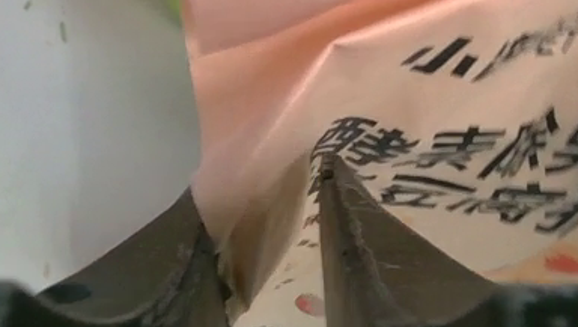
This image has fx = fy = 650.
How far is pixel [468, 240] located from pixel [395, 47], in centimeters? Round it. -> 9 cm
Is pixel [562, 97] further away from the camera than pixel [395, 47]? (yes/no) -> yes
please estimate depth for pixel [523, 267]
Give it in centimeters. Round it. -> 21 cm
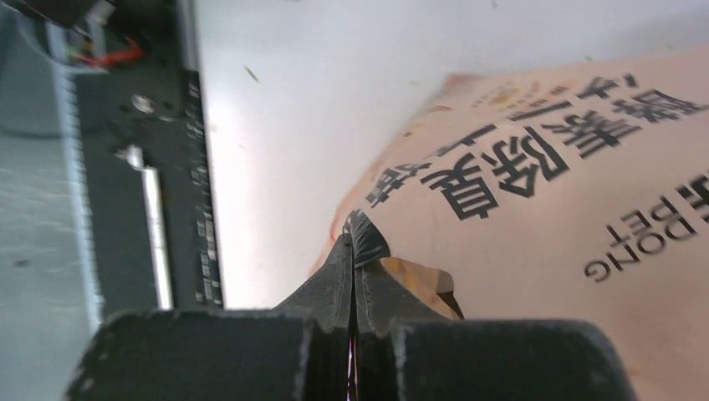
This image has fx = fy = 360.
How far is pixel [288, 282] located from pixel [43, 73], in centimeters? Round it. -> 31 cm
please estimate depth for pixel [31, 236]
Give it in centimeters. Round it. -> 35 cm
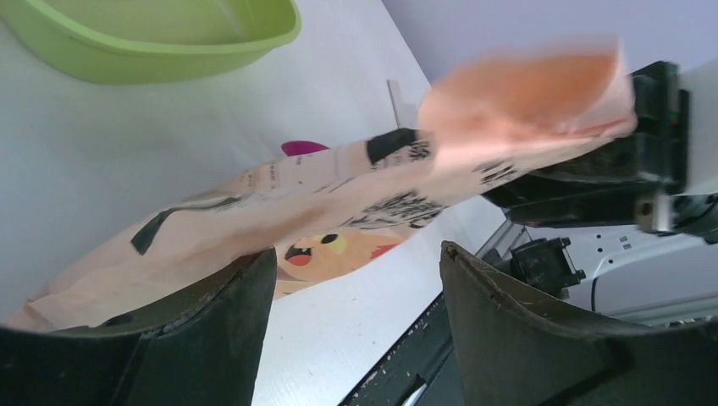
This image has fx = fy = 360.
How far is pixel [659, 68] located from pixel [508, 213], in centimeters? Round it. -> 11 cm
please estimate depth for pixel [659, 68]
Give it in centimeters. Round it. -> 17 cm
